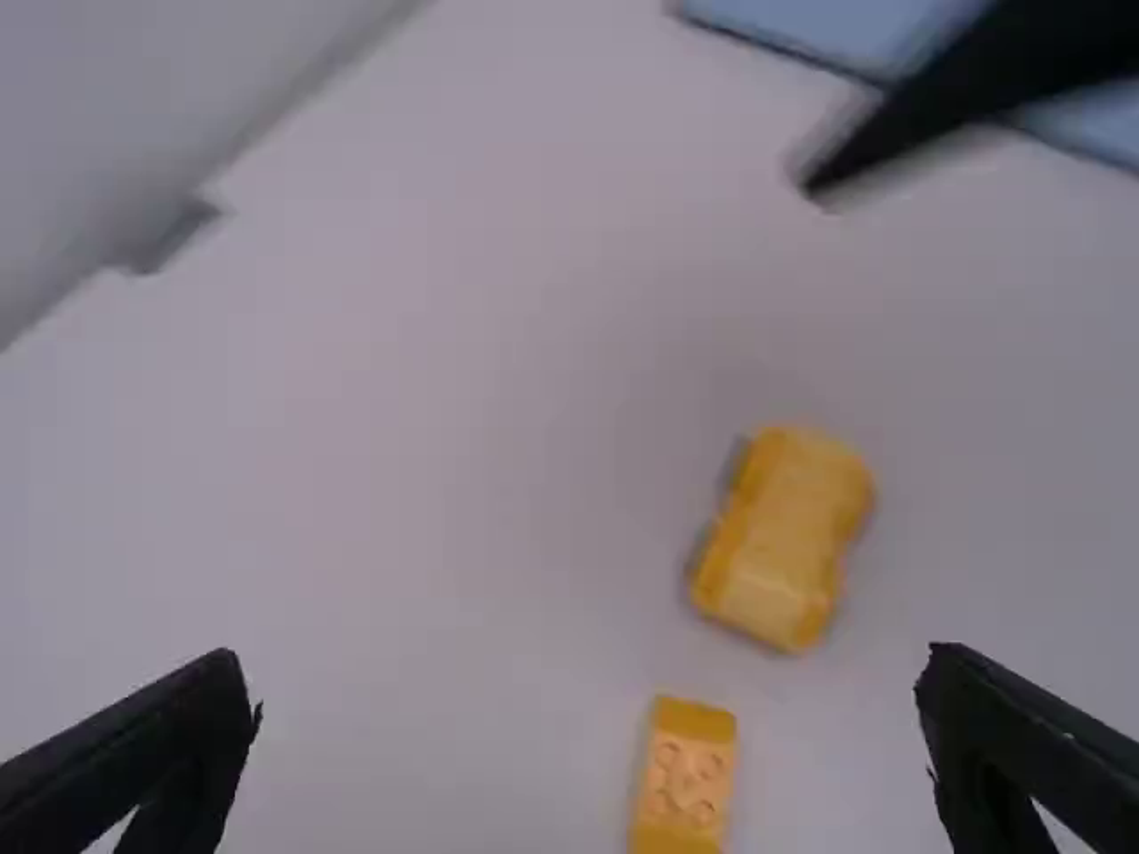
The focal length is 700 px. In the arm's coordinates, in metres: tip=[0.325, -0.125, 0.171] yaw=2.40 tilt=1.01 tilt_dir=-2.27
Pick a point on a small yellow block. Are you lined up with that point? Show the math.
Small yellow block: at (689, 755)
Where the gripper would land if lowered vertically: (625, 795)
Offset right in the image: about 0.025 m
Offset up in the image: about 0.012 m
Image right, in the arm's axes = (cos(yaw), sin(yaw)) = (cos(2.40), sin(2.40)) = (-0.737, 0.675)
Image up, in the arm's axes = (-sin(yaw), cos(yaw)) = (-0.675, -0.737)
Move = offset right * image right + offset up * image up = 0.025 * (-0.737, 0.675) + 0.012 * (-0.675, -0.737) = (-0.027, 0.008) m
Goal = tip + move = (0.325, -0.125) + (-0.027, 0.008) = (0.298, -0.117) m
Distance to move = sqrt((-0.027)^2 + 0.008^2) = 0.028 m
Lined up (within 0.02 m)? 0.028 >= 0.02, so no
